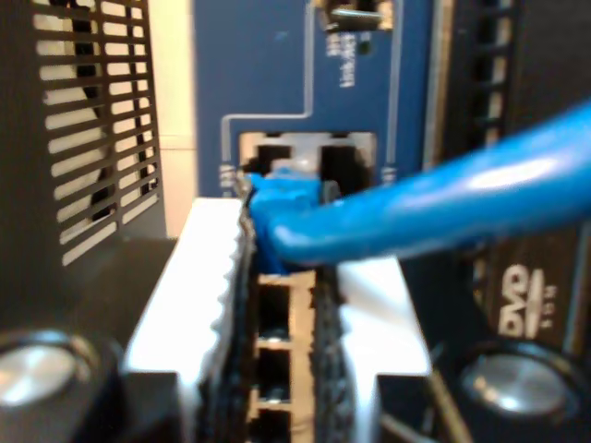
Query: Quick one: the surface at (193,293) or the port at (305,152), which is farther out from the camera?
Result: The farther one is the port at (305,152).
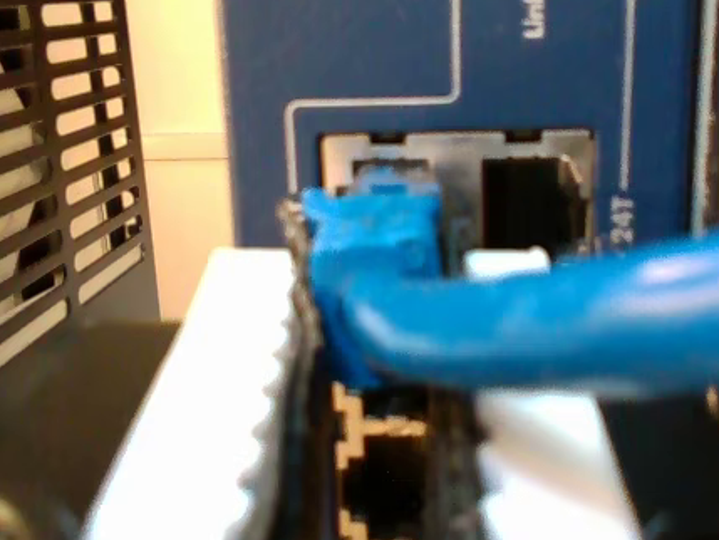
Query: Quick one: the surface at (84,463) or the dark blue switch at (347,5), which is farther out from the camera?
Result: The farther one is the dark blue switch at (347,5).
